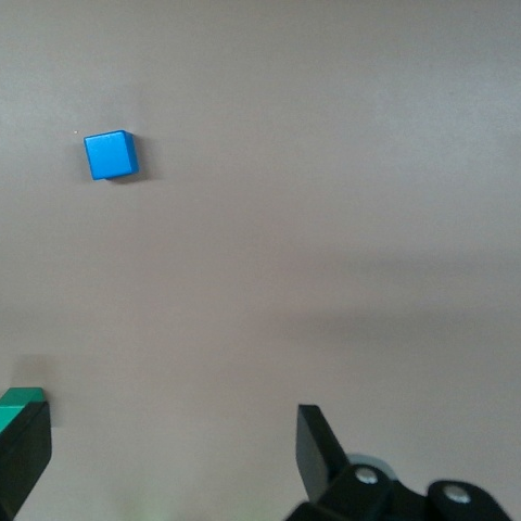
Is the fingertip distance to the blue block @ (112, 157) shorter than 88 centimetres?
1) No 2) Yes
2
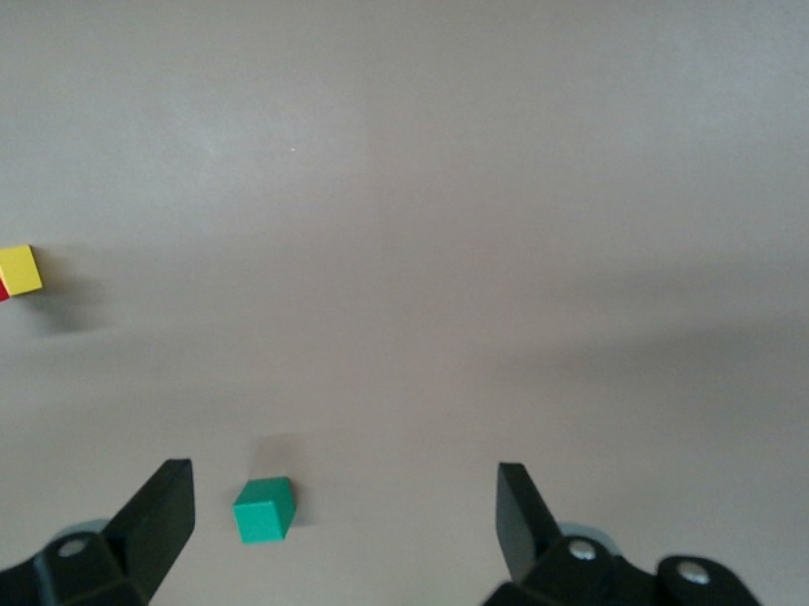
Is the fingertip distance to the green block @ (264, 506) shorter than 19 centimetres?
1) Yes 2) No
2
